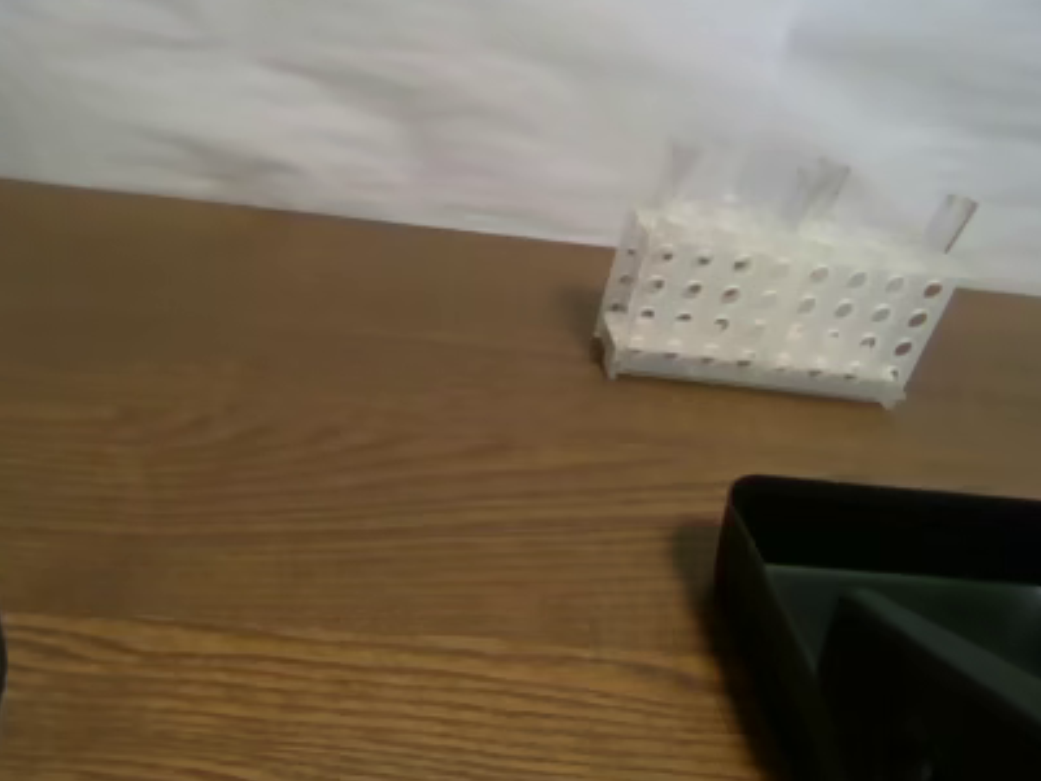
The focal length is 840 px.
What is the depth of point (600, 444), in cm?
43.1
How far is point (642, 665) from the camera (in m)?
0.31
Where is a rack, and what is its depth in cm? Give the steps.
Pixel: (774, 307)
Edge pixels: (617, 261), (950, 293)
Size in pixels = sqrt((950 - 617)^2 + (293 - 261)^2) = 335 px
True size ≈ 18.4 cm
Depth = focal length * true size / size in pixels = 840 * 18.4 / 335 = 46.1 cm
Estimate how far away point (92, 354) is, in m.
0.44
